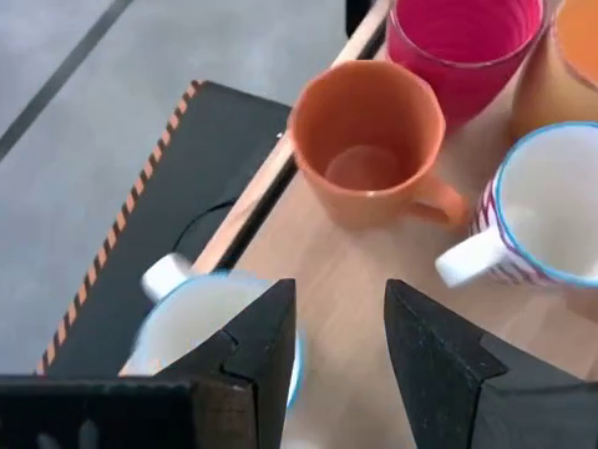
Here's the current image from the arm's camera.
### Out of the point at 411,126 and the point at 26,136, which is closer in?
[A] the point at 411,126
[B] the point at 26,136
[A] the point at 411,126

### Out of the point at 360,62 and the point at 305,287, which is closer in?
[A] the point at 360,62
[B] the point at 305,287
[A] the point at 360,62

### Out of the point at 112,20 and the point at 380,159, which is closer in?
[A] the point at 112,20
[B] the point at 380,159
[B] the point at 380,159

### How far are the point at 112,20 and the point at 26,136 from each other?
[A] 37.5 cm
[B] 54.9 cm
[B] 54.9 cm

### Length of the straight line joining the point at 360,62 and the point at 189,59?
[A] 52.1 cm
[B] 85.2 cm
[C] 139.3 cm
[C] 139.3 cm

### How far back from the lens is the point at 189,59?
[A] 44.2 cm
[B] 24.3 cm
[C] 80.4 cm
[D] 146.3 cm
[D] 146.3 cm

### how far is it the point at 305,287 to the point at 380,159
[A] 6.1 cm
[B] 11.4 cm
[B] 11.4 cm

